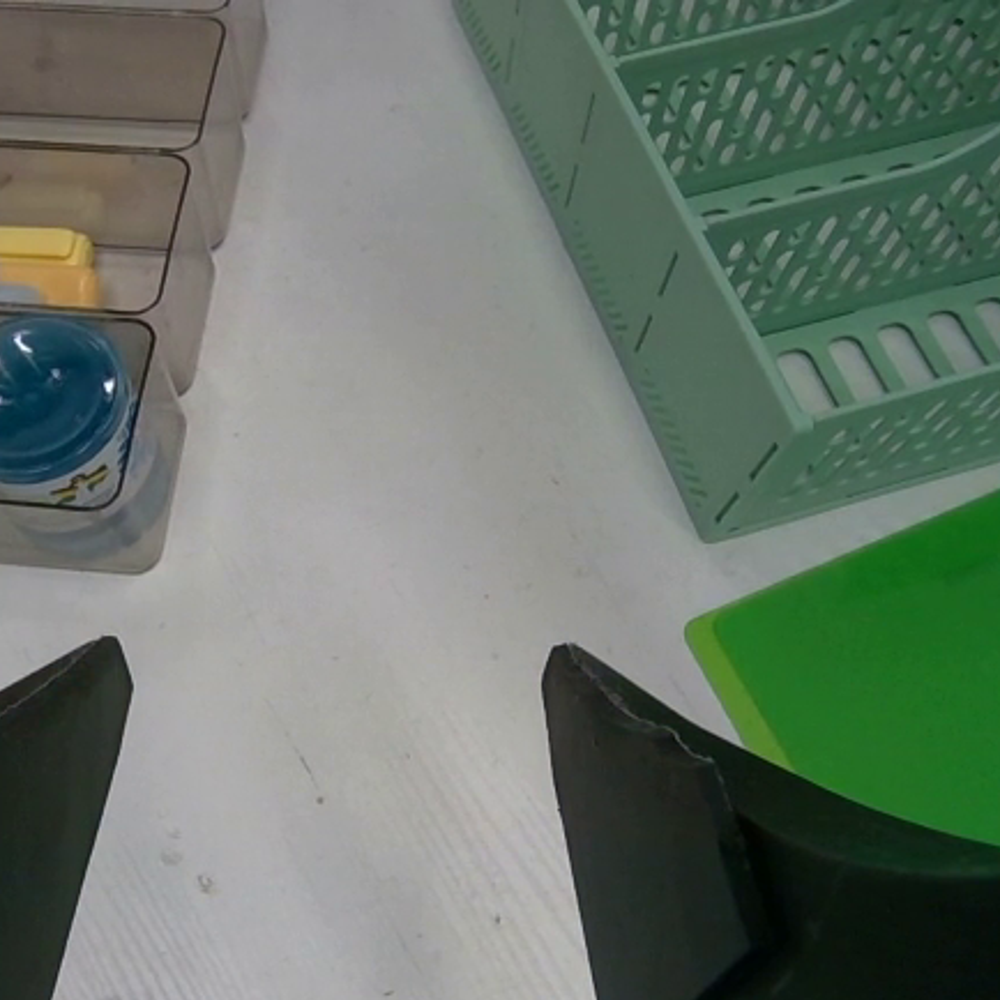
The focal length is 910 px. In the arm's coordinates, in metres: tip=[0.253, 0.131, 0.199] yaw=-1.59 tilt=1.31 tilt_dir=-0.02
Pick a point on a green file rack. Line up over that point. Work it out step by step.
Green file rack: pixel (835, 254)
Going straight down, the gripper lands at: (352, 829)
Gap right in the image ≈ 0.183 m
Gap up in the image ≈ 0.206 m
Image right, in the arm's axes = (cos(yaw), sin(yaw)) = (cos(-1.59), sin(-1.59)) = (-0.019, -1.000)
Image up, in the arm's axes = (-sin(yaw), cos(yaw)) = (1.000, -0.019)
Move = gap right × image right + gap up × image up = 0.183 × (-0.019, -1.000) + 0.206 × (1.000, -0.019) = (0.203, -0.187) m
New position = tip + move = (0.253, 0.131) + (0.203, -0.187) = (0.456, -0.056) m
Distance to move = √(0.203² + (-0.187)²) = 0.276 m
Already lined up (within 0.02 m)? 0.276 ≥ 0.02, so no
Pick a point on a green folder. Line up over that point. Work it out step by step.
Green folder: pixel (927, 667)
Going straight down, the gripper lands at: (352, 829)
Gap right in the image ≈ 0.214 m
Gap up in the image ≈ 0.058 m
Image right, in the arm's axes = (cos(yaw), sin(yaw)) = (cos(-1.59), sin(-1.59)) = (-0.019, -1.000)
Image up, in the arm's axes = (-sin(yaw), cos(yaw)) = (1.000, -0.019)
Move = gap right × image right + gap up × image up = 0.214 × (-0.019, -1.000) + 0.058 × (1.000, -0.019) = (0.054, -0.215) m
New position = tip + move = (0.253, 0.131) + (0.054, -0.215) = (0.307, -0.084) m
Distance to move = √(0.054² + (-0.215)²) = 0.222 m
Already lined up (within 0.02 m)? 0.222 ≥ 0.02, so no
